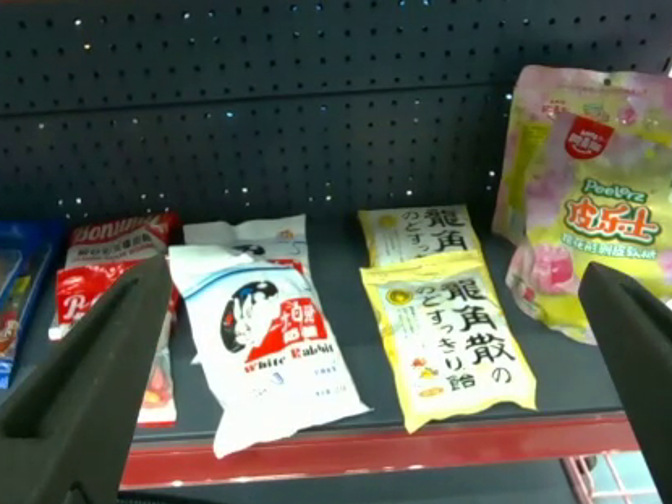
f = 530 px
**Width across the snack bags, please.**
around 4.6 inches

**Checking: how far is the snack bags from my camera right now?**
around 17.9 inches

